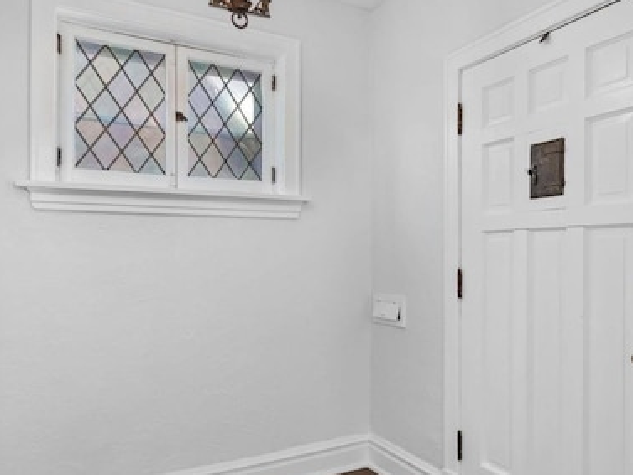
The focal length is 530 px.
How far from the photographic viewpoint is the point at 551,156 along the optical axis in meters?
1.94

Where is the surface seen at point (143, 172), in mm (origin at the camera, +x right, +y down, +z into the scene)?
(-810, -306, 2541)

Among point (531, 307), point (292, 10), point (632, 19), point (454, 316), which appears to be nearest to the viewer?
point (632, 19)

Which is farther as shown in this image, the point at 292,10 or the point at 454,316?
the point at 292,10

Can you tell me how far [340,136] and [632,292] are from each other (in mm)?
1735

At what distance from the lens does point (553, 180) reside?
1930 millimetres

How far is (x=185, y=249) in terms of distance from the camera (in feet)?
8.33

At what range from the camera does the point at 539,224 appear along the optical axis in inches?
77.9

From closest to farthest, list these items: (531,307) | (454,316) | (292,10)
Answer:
1. (531,307)
2. (454,316)
3. (292,10)

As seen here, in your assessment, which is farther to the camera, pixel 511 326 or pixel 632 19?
pixel 511 326

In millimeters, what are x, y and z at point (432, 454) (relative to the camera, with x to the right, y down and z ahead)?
(563, 1048, 2487)

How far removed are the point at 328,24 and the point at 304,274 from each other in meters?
1.38

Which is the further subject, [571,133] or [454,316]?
[454,316]

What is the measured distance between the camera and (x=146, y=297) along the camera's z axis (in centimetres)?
245

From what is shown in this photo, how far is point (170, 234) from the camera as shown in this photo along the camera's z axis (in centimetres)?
251

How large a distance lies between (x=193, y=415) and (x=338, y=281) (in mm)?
1015

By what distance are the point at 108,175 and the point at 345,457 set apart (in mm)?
1908

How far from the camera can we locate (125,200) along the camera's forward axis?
94.5 inches

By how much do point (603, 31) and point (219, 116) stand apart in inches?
69.4

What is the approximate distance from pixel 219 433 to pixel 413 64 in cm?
209

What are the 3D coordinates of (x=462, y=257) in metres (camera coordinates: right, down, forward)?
(0.66, 0.09, 2.36)

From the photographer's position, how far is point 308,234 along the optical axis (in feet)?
9.32

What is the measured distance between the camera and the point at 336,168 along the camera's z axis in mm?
2930
